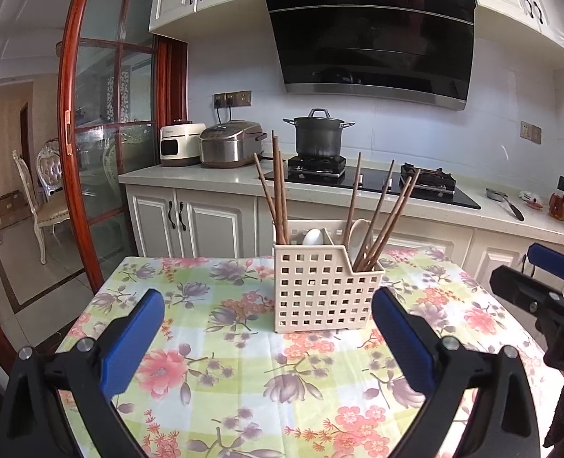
Query: What's the range from the camera to the floral tablecloth seen at (228, 360)? Report lengths in mm. Reply in plain English.
Result: 296 mm or so.
Query: Which has more distance from the camera: the pot seen at (318, 133) or the rice cooker seen at (230, 148)? Reply in plain English.
Result: The farther one is the rice cooker.
Query: From the camera's viewpoint, is the surface at (179, 278) closer in than the cream perforated utensil caddy seen at (324, 288)? (Y/N)
Result: N
Query: Need to know if the surface at (227, 349) is further from the camera than the surface at (173, 210). (Y/N)
Result: N
Query: At what distance from the camera does the surface at (475, 226) appear? Report lengths in mm. Reply in plain English.
Result: The surface at (475, 226) sits about 604 mm away.
